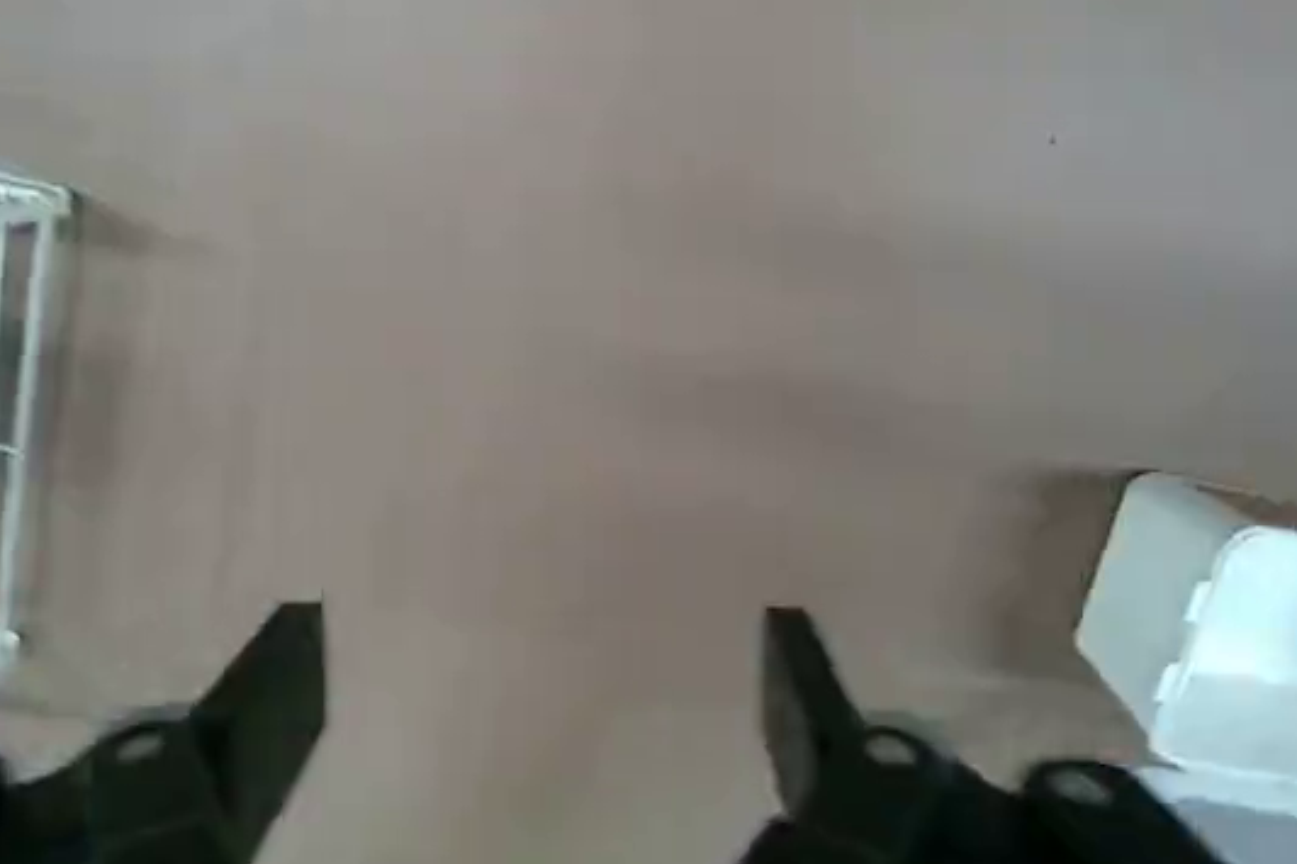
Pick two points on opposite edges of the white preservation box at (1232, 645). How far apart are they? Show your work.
Actual size ≈ 15.4 cm
Endpoints: (1215, 803), (1247, 517)
Size in pixels = √((1247 - 1215)² + (803 - 517)²) = 288 px
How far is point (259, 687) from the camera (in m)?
0.120
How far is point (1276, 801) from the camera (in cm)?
50.9
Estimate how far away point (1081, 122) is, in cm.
55.6
